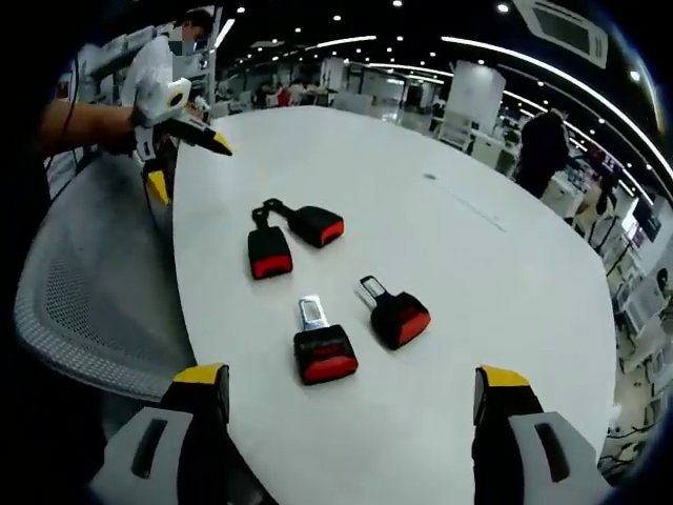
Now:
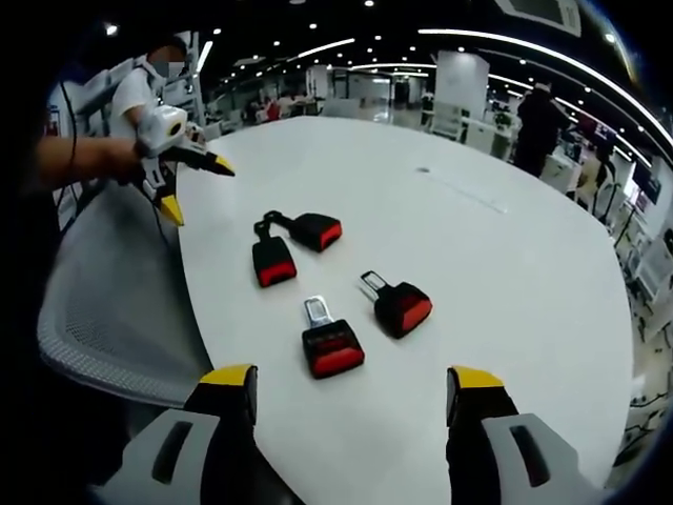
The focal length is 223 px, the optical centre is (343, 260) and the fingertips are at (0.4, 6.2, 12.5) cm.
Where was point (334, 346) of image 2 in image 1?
[327, 352]
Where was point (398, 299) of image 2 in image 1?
[396, 309]
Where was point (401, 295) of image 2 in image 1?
[400, 305]
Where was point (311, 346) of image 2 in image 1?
[303, 351]
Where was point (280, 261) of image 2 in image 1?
[276, 253]
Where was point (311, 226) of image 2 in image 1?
[313, 220]
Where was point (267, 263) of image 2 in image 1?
[263, 254]
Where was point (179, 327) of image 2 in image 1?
[164, 314]
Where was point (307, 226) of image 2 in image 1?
[308, 220]
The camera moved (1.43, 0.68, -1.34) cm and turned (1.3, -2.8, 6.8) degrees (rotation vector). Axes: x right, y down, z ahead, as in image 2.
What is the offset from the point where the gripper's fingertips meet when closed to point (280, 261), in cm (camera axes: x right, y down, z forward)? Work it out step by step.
Same point in image 1: (276, 253)
Lens distortion: small
With the camera's turn undone = (276, 253) rotated by (-1.3, 2.8, -6.8) degrees = (288, 265)
Disparity in x = 288 − 280 = 8 px, too small to triangulate
Depth by eye ≈ 26.6 cm
Right of the camera ≈ -7.8 cm
Down from the camera ≈ 0.1 cm
From the fingertips = (right, down, depth) − fingertips = (-7.8, 0.1, 26.6) − (0.4, 6.2, 12.5) = (-8.2, -6.1, 14.1) cm
Between the fingers? no
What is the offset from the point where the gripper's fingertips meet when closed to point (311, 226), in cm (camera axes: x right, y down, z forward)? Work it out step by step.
Same point in image 1: (313, 220)
Lens distortion: small
With the camera's turn undone = (313, 220) rotated by (-1.3, 2.8, -6.8) degrees = (320, 229)
Disparity in x = 320 − 311 = 9 px, too small to triangulate
Depth by eye ≈ 32.0 cm
Right of the camera = (x − centre x) × depth / focal length = (311 − 343) × 32.0 / 223 = -4.6 cm
Down from the camera = (y − centre y) × depth / focal length = (226 − 260) × 32.0 / 223 = -4.9 cm
From the fingertips = (right, down, depth) − fingertips = (-4.6, -4.9, 32.0) − (0.4, 6.2, 12.5) = (-5.0, -11.1, 19.5) cm
Between the fingers? no
